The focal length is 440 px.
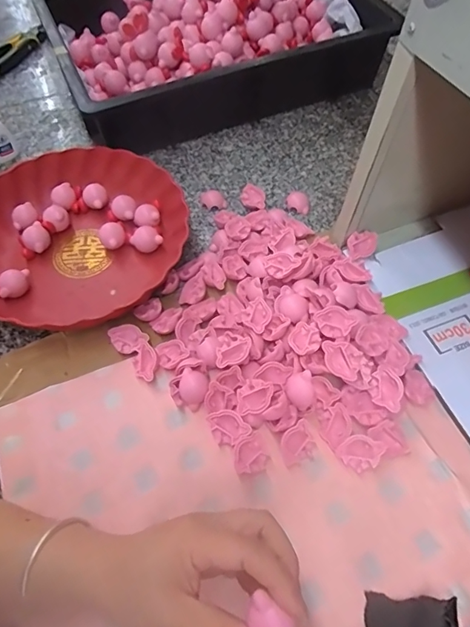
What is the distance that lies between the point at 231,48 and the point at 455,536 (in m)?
0.574

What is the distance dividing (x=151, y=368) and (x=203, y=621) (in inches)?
8.11

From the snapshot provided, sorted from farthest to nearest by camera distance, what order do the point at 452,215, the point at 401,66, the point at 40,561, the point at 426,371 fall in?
the point at 452,215, the point at 426,371, the point at 401,66, the point at 40,561

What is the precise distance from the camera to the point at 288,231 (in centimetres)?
47.8

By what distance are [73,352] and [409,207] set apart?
374 mm

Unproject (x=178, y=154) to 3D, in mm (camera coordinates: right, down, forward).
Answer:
(-76, -210, 572)

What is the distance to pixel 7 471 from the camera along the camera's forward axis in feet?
1.180

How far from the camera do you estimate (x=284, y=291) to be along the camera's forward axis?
42.5 centimetres

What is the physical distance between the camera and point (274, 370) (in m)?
0.390

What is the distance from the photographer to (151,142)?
558 mm

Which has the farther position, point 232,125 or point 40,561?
point 232,125

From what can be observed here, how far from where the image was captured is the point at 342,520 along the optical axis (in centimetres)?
35.1

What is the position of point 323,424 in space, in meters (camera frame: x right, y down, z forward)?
(0.076, 0.096, 0.383)

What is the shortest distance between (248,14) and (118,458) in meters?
0.558

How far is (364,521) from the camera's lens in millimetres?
351

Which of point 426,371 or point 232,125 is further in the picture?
point 232,125

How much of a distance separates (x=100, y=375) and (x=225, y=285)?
0.154m

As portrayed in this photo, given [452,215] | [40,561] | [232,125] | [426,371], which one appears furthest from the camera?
[232,125]

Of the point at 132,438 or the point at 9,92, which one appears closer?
the point at 132,438

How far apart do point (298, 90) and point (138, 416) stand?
48.0 cm

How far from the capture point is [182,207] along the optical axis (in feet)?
1.536

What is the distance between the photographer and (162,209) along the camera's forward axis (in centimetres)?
49.7

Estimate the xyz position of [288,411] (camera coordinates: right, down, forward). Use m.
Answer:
(0.045, 0.082, 0.374)
